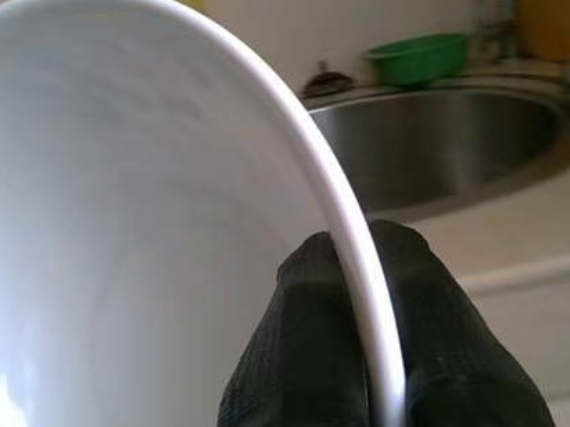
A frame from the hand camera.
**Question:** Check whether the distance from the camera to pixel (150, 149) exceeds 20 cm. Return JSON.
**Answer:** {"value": false}

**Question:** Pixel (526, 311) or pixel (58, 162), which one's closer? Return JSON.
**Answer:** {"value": "pixel (58, 162)"}

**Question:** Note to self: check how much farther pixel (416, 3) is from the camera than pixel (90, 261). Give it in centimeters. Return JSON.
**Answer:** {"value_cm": 64.5}

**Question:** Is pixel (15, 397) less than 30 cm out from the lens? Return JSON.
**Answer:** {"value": true}

